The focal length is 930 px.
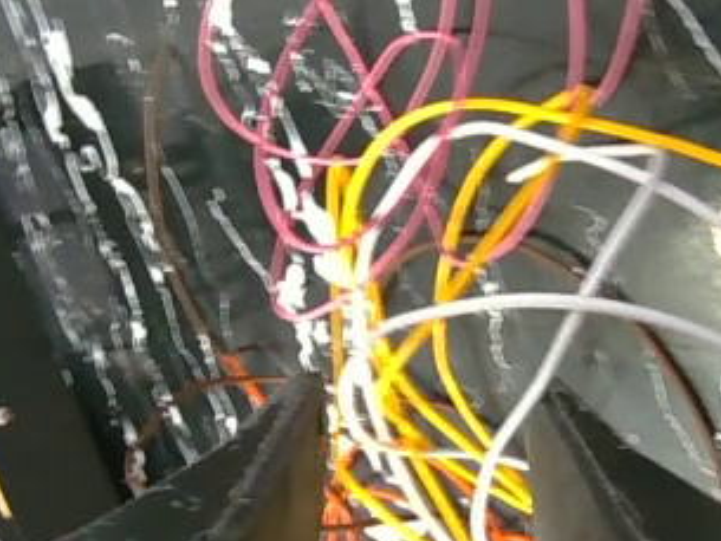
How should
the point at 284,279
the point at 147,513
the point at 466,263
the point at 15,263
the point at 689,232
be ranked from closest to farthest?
the point at 147,513
the point at 689,232
the point at 466,263
the point at 284,279
the point at 15,263

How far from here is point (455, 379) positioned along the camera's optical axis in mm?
231

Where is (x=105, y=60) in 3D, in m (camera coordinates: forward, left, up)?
(0.343, 0.092, 0.076)

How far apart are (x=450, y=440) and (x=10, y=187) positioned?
1.159 ft

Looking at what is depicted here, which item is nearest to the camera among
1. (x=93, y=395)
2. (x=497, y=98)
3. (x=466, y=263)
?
(x=497, y=98)

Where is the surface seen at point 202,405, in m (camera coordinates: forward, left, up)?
(0.399, 0.066, -0.057)

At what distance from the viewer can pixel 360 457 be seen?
11.50 inches

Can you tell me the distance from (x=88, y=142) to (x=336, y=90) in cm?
19.1

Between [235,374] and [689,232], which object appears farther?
[235,374]

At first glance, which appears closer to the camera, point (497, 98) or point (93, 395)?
point (497, 98)

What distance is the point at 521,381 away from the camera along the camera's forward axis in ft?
0.696

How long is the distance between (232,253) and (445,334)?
0.356 feet

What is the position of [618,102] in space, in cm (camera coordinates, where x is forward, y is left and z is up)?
(16.0, -4.5, 3.0)

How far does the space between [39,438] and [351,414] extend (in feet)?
0.837

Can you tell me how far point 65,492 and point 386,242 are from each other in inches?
12.36

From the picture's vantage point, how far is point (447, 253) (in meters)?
0.214

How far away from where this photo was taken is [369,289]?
0.248m

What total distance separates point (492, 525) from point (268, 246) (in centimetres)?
11.0

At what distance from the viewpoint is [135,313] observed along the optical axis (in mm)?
424

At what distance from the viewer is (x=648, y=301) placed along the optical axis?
171mm

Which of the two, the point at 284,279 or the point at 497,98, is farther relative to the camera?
the point at 284,279

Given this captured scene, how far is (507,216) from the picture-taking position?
0.193m

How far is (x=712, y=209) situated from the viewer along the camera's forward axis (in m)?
0.152
